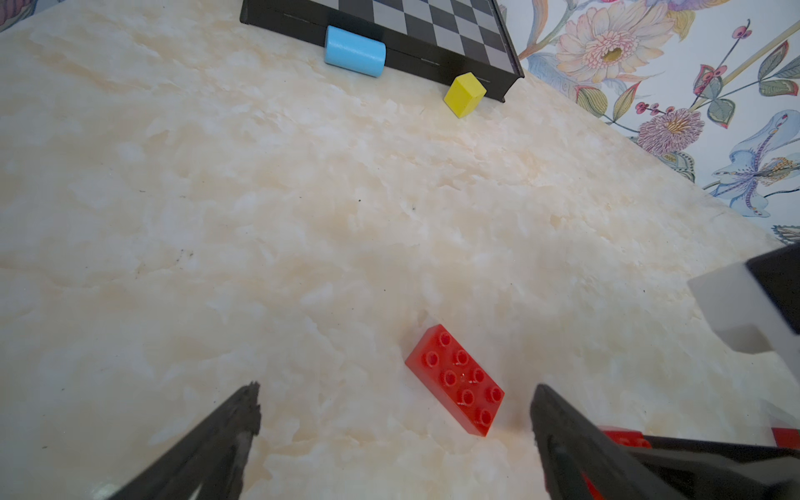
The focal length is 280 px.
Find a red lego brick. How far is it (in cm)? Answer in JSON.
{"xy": [454, 377], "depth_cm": 18.1}
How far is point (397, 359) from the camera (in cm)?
19.5
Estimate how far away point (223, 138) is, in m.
0.21
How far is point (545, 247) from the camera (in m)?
0.30
